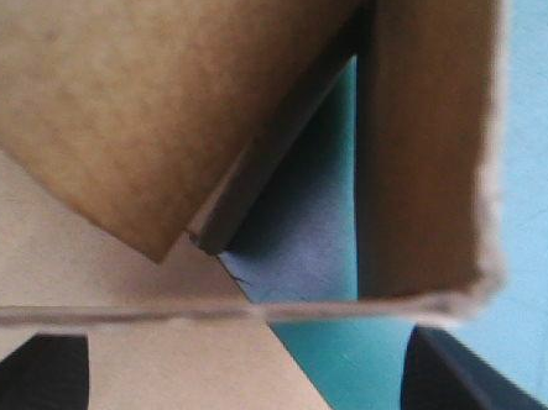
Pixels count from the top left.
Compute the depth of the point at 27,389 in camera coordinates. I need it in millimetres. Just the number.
89
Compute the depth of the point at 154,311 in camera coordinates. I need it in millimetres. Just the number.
243
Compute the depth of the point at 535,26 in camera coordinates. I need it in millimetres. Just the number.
250
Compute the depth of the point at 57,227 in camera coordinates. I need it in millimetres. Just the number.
250
